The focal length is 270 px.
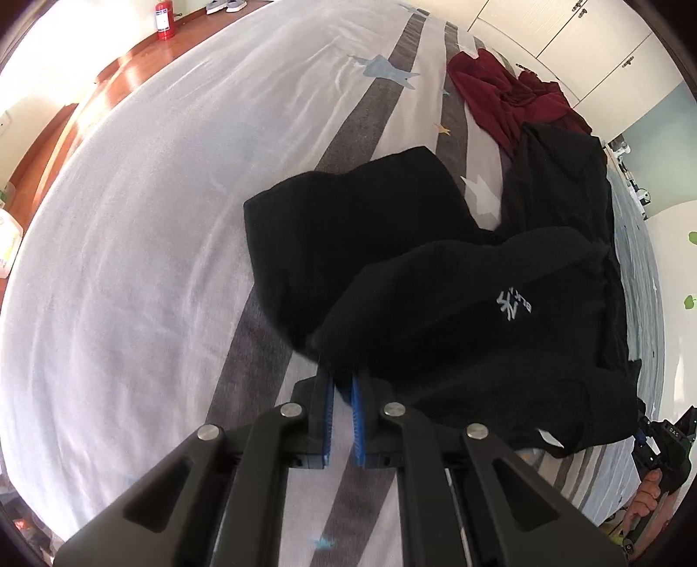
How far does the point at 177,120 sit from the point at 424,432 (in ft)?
1.02

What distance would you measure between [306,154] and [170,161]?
127 millimetres

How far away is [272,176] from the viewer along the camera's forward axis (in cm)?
20.4

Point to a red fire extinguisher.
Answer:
[163, 19]

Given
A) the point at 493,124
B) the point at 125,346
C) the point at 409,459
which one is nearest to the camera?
the point at 409,459

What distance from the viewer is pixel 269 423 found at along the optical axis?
0.226 feet

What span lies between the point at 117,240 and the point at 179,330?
95mm

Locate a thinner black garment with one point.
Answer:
[562, 183]

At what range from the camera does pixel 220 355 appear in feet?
0.52

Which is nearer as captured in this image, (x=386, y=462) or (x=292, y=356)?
(x=386, y=462)

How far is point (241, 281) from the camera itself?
174 mm

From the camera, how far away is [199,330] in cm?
15.8

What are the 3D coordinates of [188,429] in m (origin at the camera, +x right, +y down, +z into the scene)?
(-0.102, 0.096, 0.139)

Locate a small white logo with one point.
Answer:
(507, 306)

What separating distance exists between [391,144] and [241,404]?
10.58 inches

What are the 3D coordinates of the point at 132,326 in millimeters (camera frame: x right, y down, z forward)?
(-148, 28, 145)

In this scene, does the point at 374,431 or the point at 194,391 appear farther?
the point at 194,391

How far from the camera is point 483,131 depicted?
1.032ft

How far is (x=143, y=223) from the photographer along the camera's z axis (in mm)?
165

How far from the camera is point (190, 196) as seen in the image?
0.18 metres
